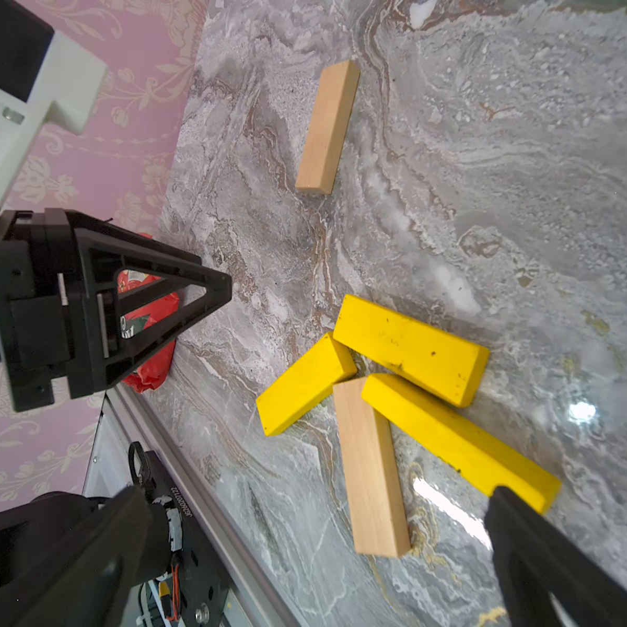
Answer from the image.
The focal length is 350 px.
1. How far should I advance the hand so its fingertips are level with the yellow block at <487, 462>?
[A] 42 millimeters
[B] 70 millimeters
[A] 42 millimeters
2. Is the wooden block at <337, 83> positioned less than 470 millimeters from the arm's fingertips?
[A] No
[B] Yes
[B] Yes
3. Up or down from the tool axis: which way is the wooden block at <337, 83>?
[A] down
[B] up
[B] up
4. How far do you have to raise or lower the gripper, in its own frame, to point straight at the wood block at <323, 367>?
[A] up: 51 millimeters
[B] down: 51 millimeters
[B] down: 51 millimeters
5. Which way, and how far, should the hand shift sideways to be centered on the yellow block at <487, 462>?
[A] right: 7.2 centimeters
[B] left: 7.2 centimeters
[A] right: 7.2 centimeters
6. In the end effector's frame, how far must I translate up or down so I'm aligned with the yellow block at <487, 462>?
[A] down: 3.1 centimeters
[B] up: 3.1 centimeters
[A] down: 3.1 centimeters
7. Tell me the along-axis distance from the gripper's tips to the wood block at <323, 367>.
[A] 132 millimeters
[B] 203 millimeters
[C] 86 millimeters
[A] 132 millimeters
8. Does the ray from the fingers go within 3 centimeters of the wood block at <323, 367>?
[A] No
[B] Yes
[A] No
